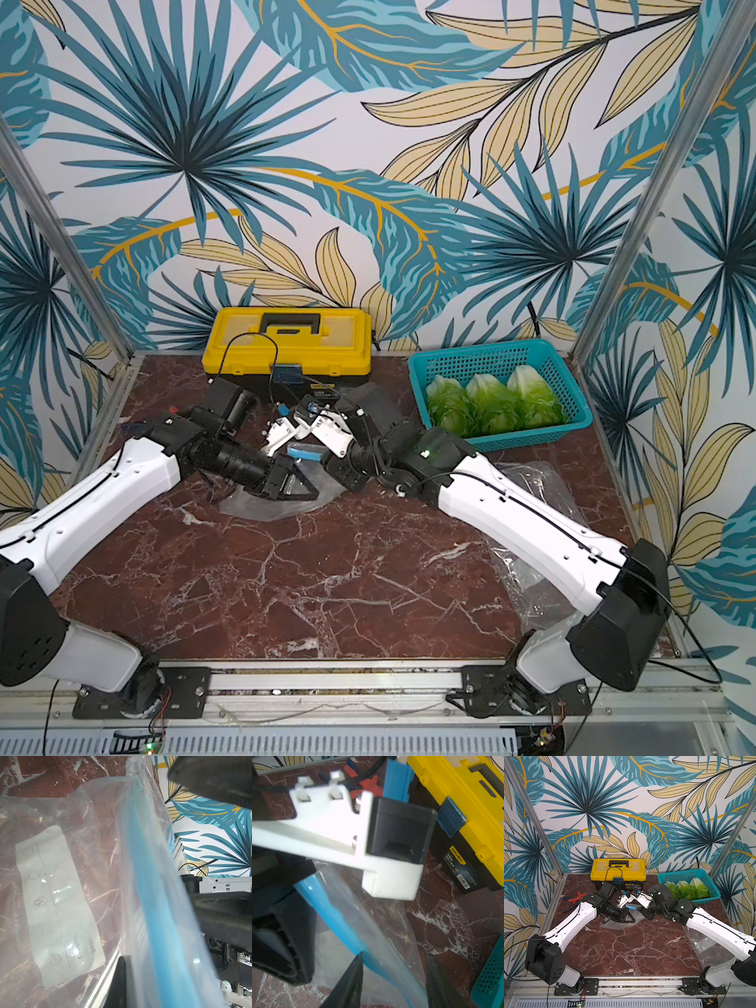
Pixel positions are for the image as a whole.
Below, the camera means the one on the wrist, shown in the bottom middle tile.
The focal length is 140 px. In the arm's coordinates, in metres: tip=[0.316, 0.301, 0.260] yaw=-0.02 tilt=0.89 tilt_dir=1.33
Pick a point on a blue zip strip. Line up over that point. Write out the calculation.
Blue zip strip: at (335, 921)
Spot straight below the gripper: (365, 949)
Error right in the picture ≈ -0.039 m
Error up in the picture ≈ 0.020 m
Picture right, in the arm's axes = (cos(yaw), sin(yaw)) = (cos(-0.02), sin(-0.02)) = (1.000, -0.020)
Picture up, in the arm's axes = (-sin(yaw), cos(yaw)) = (0.020, 1.000)
Move = error right × picture right + error up × picture up = -0.039 × (1.000, -0.020) + 0.020 × (0.020, 1.000) = (-0.039, 0.021) m
Target = tip + move = (0.316, 0.301) + (-0.039, 0.021) = (0.277, 0.322) m
Length of the move = √((-0.039)² + 0.021²) = 0.044 m
Lined up to begin with (within 0.02 m)? 0.044 ≥ 0.02, so no
